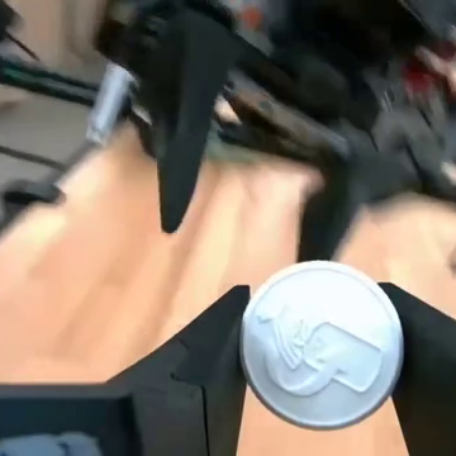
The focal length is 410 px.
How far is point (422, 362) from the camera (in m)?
0.076
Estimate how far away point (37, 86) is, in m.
0.669
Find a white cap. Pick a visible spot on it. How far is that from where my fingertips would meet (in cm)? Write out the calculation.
Where the fingertips would meet: at (309, 300), depth ≈ 10.9 cm
White cap: at (323, 333), depth ≈ 8.1 cm
Forward = object depth - fingertip depth = 8.1 - 10.9 = -2.8 cm
Right of the fingertips ≈ 0.0 cm
Down from the fingertips ≈ 0.2 cm
Total distance = √(forward² + right² + down²) = √((-2.8)² + 0.0² + 0.2²) = 2.8 cm
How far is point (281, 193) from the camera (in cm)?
60.7
